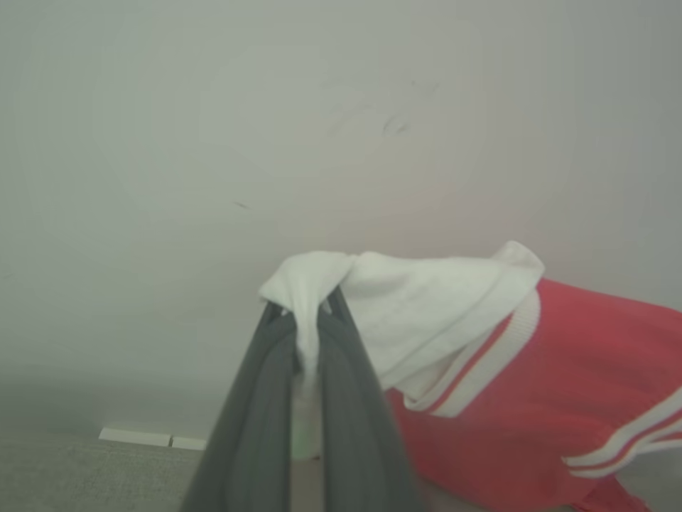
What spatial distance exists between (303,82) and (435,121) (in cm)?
10.5

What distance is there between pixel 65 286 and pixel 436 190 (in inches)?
14.40

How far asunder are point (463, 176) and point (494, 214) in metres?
0.047

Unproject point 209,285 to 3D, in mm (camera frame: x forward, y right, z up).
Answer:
(339, -130, -29)

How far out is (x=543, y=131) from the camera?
278mm

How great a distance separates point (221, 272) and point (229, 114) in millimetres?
147

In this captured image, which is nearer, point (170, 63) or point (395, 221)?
point (170, 63)

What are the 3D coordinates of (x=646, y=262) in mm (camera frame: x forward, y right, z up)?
(338, 289, -6)

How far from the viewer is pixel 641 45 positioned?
0.249 metres

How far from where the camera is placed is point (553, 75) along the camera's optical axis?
0.849ft

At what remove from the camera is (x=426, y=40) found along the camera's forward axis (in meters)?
0.245

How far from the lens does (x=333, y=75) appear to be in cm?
25.3

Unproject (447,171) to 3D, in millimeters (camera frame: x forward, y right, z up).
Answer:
(291, 87, 70)

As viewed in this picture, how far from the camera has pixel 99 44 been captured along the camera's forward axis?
0.776 ft

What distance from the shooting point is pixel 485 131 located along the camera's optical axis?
10.88 inches

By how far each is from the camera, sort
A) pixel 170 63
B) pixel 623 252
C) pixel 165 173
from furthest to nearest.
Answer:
1. pixel 623 252
2. pixel 165 173
3. pixel 170 63

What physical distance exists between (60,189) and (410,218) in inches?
12.34

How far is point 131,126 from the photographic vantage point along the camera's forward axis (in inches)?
10.48

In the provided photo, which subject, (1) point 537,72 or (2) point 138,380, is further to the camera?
(2) point 138,380

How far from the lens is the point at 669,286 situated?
35.2 cm

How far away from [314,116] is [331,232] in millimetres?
100

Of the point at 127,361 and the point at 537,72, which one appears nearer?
the point at 537,72

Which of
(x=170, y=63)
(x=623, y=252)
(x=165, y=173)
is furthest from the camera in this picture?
(x=623, y=252)
